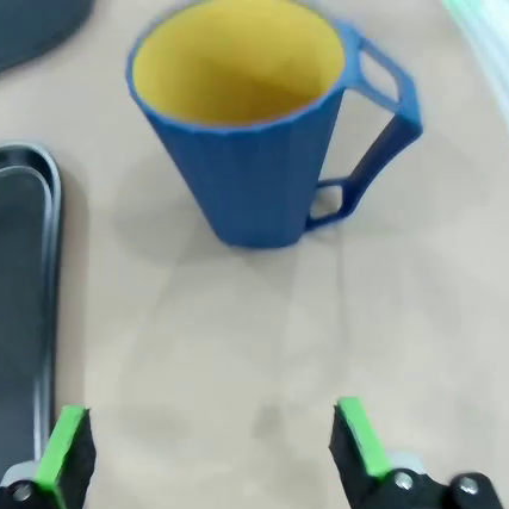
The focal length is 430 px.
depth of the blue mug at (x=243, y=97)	19 cm
